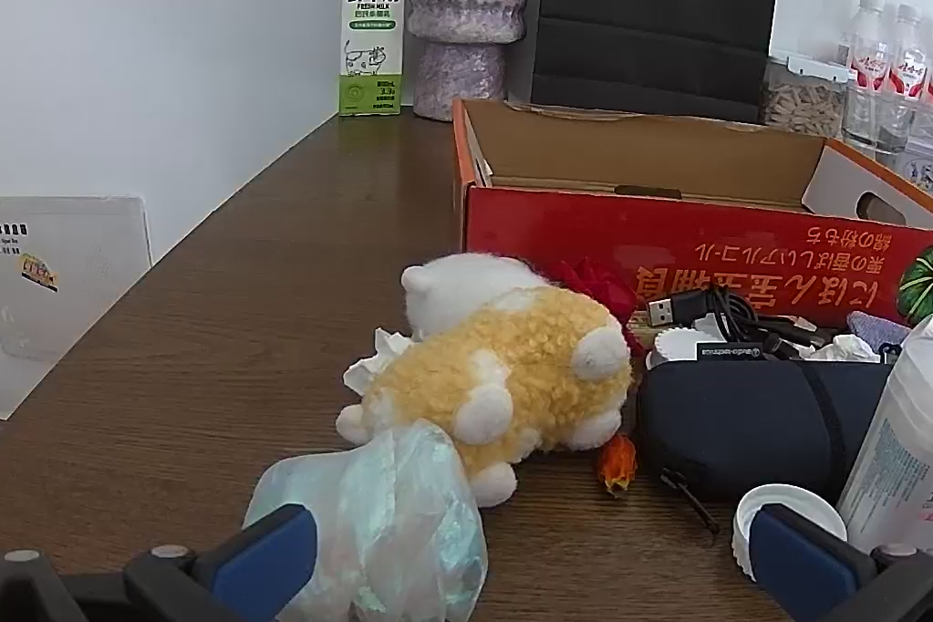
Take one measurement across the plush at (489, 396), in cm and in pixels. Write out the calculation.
True span ≈ 5.1 cm
Edge pixels: (450, 327), (524, 457)
Span in the image = √((524 − 450)² + (457 − 327)²) = 150 px
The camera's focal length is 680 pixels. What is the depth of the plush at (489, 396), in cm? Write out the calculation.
Depth = focal length × true span ÷ span in the image = 680 × 5.1 ÷ 150 = 23.1 cm
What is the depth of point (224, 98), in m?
0.812
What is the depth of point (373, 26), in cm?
68.3
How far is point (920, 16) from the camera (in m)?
0.705
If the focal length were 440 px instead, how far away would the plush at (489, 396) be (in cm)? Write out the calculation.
Depth = focal length × true span ÷ span in the image = 440 × 5.1 ÷ 150 = 15.0 cm
